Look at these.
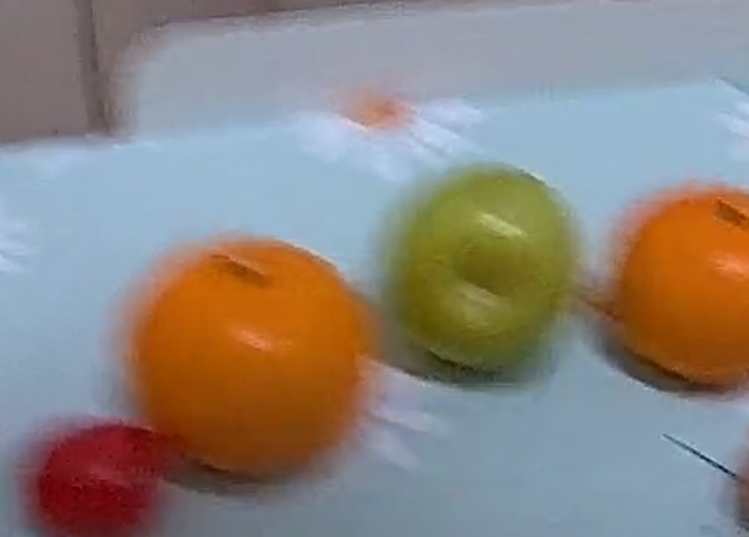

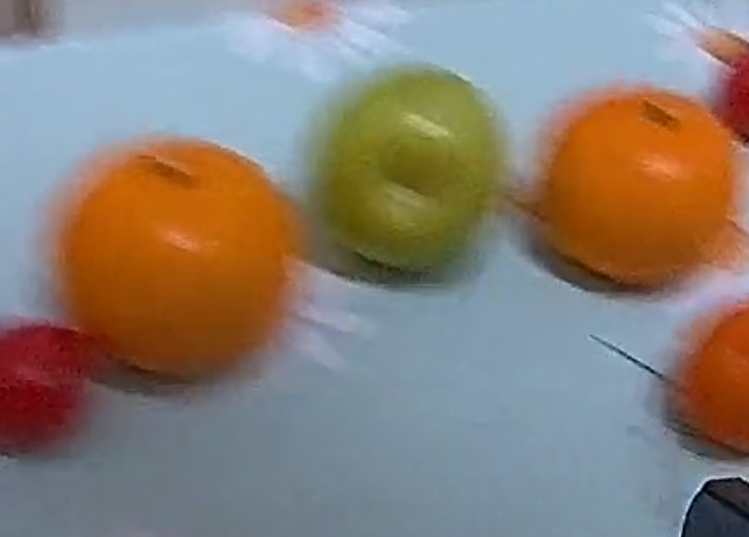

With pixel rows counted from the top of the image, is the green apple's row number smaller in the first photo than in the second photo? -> No.
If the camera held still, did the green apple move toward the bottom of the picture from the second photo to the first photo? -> Yes.
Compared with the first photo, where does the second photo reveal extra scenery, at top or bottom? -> Bottom.
